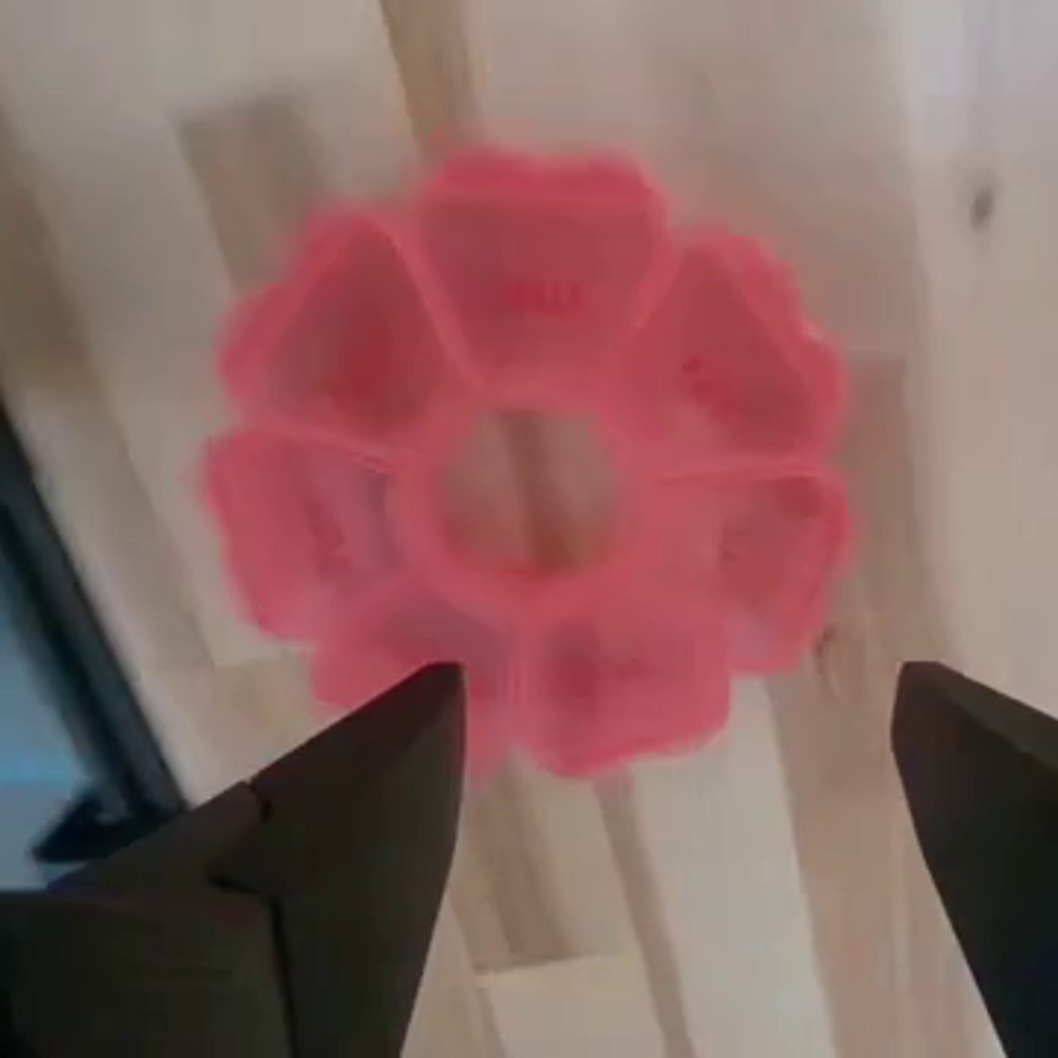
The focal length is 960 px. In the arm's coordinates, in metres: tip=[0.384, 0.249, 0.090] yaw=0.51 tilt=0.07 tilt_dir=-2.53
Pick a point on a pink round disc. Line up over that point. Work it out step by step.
Pink round disc: pixel (530, 456)
Going straight down, the gripper lands at: (676, 493)
Error right in the picture: about -0.029 m
Error up in the picture: about 0.001 m
Picture right, in the arm's axes = (cos(yaw), sin(yaw)) = (cos(0.51), sin(0.51)) = (0.873, 0.488)
Picture up, in the arm's axes = (-sin(yaw), cos(yaw)) = (-0.488, 0.873)
Move = error right * picture right + error up * picture up = -0.029 * (0.873, 0.488) + 0.001 * (-0.488, 0.873) = (-0.026, -0.013) m
Goal = tip + move = (0.384, 0.249) + (-0.026, -0.013) = (0.358, 0.236) m
Distance to move = sqrt((-0.026)^2 + (-0.013)^2) = 0.029 m
Lined up already (within 0.02 m)? 0.029 >= 0.02, so no
